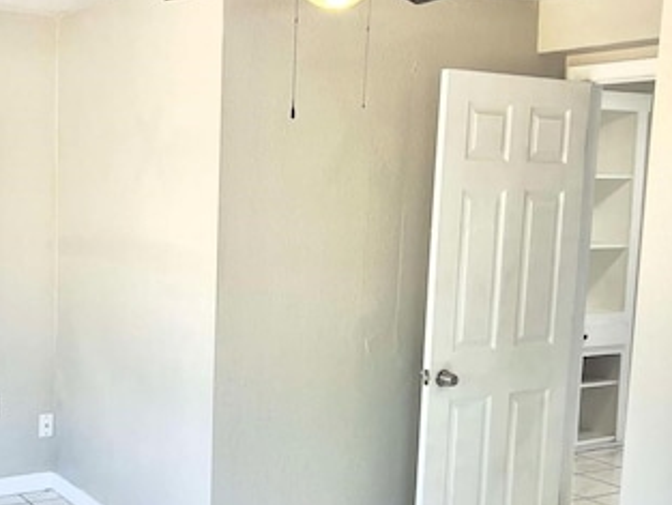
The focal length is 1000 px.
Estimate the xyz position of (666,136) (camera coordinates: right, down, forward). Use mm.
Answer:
(833, -292, 2707)

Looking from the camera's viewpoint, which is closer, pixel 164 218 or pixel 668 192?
pixel 668 192

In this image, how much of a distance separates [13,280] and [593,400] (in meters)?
3.65

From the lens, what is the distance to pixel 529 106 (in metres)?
3.86

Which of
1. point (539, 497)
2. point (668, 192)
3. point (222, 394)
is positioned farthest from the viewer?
point (539, 497)

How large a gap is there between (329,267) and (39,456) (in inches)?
76.1

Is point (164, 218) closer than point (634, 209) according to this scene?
Yes

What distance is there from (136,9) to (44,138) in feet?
3.13

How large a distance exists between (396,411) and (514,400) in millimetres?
454

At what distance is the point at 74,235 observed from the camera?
4435mm

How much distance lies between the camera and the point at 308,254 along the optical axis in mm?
3615

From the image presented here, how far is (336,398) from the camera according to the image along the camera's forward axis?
3.74 m

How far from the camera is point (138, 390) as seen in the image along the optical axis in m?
3.93

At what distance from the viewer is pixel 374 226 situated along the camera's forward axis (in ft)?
12.4

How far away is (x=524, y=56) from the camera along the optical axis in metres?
4.13

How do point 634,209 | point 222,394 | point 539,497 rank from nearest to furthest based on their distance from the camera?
1. point 222,394
2. point 539,497
3. point 634,209

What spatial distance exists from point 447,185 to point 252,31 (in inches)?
34.7

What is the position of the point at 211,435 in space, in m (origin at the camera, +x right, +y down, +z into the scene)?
(-0.44, 0.64, 3.46)

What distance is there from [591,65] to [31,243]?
2.54 meters

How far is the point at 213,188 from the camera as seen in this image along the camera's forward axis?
11.2 feet

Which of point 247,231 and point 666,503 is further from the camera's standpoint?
point 247,231

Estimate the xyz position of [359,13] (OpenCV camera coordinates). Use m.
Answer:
(0.08, -0.85, 3.66)

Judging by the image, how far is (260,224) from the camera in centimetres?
349
